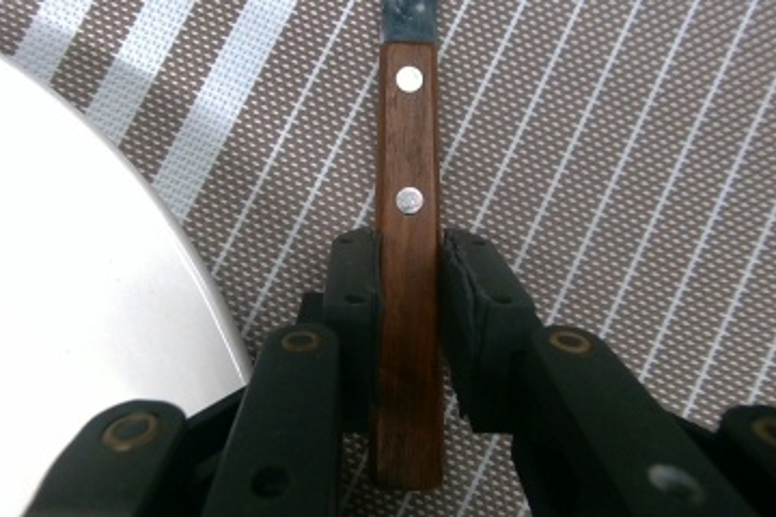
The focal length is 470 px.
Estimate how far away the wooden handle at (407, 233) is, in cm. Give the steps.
Real span: about 8.7 cm
Edges: (407, 44), (407, 487)
Span in pixels = 487 - 44 = 443 px
Depth = focal length * real span / span in pixels = 470 * 8.7 / 443 = 9.2 cm
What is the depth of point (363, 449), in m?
0.108
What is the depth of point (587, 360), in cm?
6.4
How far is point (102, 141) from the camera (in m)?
0.077
